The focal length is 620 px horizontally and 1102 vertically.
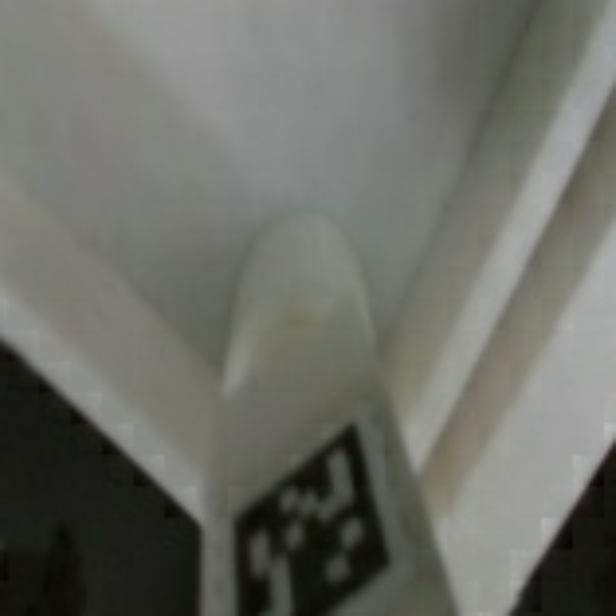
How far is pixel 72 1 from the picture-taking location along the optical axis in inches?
5.13

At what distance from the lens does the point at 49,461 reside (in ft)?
0.53

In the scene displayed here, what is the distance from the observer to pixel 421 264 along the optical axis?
0.14m

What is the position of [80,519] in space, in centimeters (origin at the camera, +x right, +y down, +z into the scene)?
(-6.1, 3.2, 16.7)

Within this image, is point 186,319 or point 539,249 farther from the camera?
point 186,319

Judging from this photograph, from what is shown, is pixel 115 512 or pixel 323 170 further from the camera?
pixel 115 512

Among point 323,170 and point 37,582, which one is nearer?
point 37,582

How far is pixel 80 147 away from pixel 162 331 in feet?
0.10

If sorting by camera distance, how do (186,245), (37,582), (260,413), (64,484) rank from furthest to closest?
(64,484), (186,245), (260,413), (37,582)

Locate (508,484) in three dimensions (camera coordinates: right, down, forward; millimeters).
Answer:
(41, 20, 129)

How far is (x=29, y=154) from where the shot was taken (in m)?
0.14

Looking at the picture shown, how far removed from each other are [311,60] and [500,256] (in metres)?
0.05

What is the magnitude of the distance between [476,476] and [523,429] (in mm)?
11

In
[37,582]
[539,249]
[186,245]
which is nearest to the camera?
[37,582]

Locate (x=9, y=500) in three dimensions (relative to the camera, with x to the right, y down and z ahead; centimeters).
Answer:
(-7.9, 2.9, 16.6)

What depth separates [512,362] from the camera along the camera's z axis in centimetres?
12.5

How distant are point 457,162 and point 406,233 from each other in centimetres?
1.4

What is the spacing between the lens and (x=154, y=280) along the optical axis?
0.477 feet

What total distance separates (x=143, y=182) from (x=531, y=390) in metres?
0.09

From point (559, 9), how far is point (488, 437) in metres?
0.05

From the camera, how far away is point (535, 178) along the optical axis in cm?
12.3

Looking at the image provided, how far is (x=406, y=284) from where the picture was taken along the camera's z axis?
14.6 centimetres

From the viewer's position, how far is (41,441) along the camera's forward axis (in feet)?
0.53
